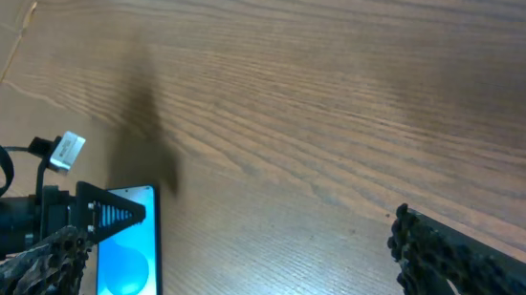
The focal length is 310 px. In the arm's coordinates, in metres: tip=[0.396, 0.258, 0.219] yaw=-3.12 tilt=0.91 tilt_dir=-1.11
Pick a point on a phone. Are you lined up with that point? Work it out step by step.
Phone: at (130, 250)
Spot straight below the gripper: (346, 249)
Gap right in the image ≈ -0.249 m
Gap up in the image ≈ -0.004 m
Image right, in the arm's axes = (cos(yaw), sin(yaw)) = (cos(-3.12), sin(-3.12)) = (-1.000, -0.022)
Image up, in the arm's axes = (-sin(yaw), cos(yaw)) = (0.022, -1.000)
Move = gap right · image right + gap up · image up = -0.249 · (-1.000, -0.022) + (-0.004) · (0.022, -1.000) = (0.249, 0.009) m
Target = tip + move = (0.396, 0.258) + (0.249, 0.009) = (0.645, 0.267) m
Distance to move = √(0.249² + 0.009²) = 0.249 m
Lined up (within 0.02 m)? 0.249 ≥ 0.02, so no
